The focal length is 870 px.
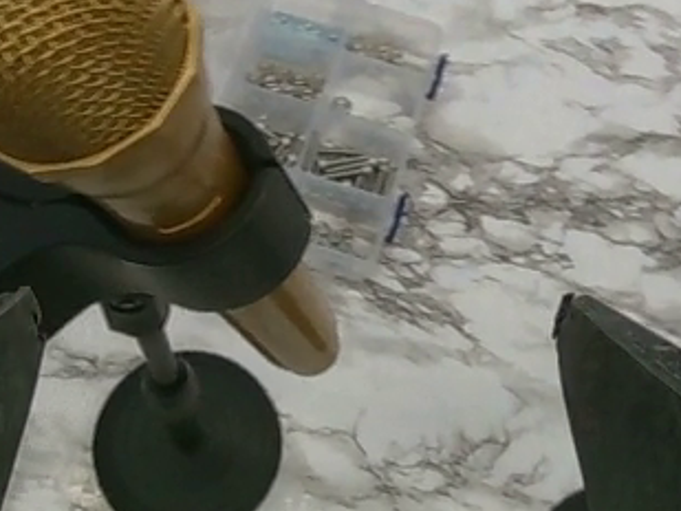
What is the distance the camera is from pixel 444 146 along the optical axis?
2.040 feet

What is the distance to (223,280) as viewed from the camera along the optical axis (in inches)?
8.66

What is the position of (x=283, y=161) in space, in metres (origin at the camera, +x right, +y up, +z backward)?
(-0.040, 0.065, -0.591)

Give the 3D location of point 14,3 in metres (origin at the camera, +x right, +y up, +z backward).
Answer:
(-0.054, 0.041, -0.139)

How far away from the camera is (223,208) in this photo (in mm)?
207

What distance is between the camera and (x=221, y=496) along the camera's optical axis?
497 millimetres

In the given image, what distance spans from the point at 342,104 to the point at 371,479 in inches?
10.31

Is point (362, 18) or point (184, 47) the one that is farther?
point (362, 18)

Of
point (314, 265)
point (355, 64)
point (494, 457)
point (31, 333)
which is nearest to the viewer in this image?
point (31, 333)

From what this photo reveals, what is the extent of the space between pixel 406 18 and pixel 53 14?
0.553 m

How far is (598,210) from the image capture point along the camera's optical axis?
2.010 feet

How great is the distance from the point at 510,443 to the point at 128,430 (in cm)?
23.0

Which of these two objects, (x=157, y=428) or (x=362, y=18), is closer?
(x=157, y=428)

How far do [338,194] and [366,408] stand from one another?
13.9cm

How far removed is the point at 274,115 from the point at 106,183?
0.446m

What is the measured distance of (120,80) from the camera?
0.495 ft

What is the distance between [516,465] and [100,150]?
17.01 inches

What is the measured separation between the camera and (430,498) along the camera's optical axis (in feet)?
1.711

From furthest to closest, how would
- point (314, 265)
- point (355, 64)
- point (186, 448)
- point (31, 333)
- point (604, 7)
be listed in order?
point (604, 7) > point (355, 64) > point (314, 265) > point (186, 448) > point (31, 333)

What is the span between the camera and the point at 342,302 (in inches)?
22.28

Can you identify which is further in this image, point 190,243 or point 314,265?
point 314,265

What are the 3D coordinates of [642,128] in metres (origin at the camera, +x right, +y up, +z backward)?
(0.227, 0.095, -0.645)

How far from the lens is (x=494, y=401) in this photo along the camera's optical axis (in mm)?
549
